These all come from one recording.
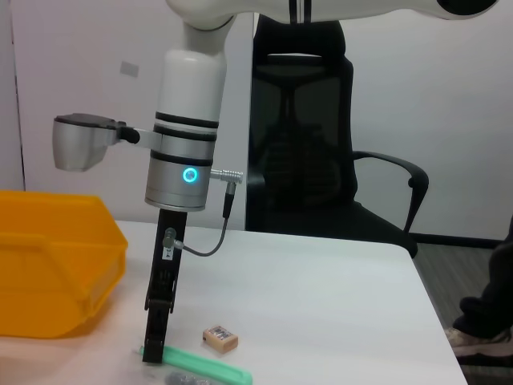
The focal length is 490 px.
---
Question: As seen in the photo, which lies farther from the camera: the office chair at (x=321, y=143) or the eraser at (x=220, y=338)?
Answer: the office chair

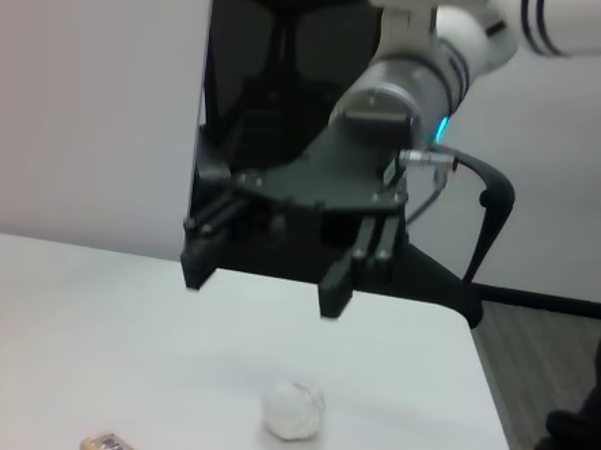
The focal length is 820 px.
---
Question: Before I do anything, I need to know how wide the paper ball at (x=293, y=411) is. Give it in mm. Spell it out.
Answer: forty millimetres

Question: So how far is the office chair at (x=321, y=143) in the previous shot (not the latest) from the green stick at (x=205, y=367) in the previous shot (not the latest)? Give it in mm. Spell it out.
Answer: one thousand four hundred ninety-four millimetres

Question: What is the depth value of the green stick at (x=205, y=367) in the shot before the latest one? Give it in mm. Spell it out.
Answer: four hundred sixty millimetres

